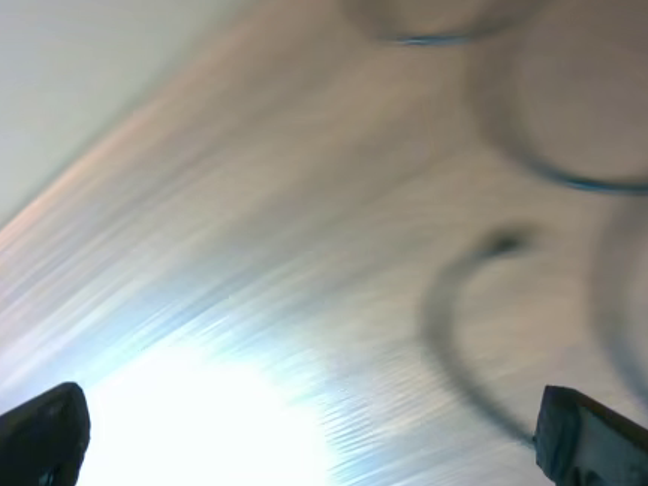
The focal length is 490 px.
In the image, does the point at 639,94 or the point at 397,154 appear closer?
the point at 639,94

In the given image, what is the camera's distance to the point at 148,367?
409 mm

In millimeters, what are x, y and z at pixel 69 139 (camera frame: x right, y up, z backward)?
(-260, 106, -489)

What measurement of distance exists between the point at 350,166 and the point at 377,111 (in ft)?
0.149

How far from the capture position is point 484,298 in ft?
0.994

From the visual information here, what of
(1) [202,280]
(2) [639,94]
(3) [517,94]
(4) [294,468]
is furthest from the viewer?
(1) [202,280]

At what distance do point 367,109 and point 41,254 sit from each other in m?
0.370

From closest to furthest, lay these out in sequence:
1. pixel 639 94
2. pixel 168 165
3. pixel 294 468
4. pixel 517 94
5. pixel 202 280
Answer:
pixel 639 94, pixel 517 94, pixel 294 468, pixel 202 280, pixel 168 165

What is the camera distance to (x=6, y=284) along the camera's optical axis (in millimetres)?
513

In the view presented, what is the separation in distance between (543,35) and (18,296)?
0.534m

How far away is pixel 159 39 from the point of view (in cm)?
44.5

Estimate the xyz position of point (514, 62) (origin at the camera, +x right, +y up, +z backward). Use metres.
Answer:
(0.126, 0.120, -0.319)

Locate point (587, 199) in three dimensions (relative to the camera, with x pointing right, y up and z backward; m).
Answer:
(0.156, 0.026, -0.287)

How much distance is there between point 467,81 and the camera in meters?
0.331

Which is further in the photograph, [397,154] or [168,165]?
[168,165]

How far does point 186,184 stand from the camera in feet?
1.400

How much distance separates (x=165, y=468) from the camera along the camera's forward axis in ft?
1.260

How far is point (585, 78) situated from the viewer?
29.8 cm

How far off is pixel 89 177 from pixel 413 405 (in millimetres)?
382

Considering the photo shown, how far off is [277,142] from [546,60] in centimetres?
20.2

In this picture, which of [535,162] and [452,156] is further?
[452,156]

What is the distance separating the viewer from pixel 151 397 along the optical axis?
0.403 meters

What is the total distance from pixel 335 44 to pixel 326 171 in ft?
0.348
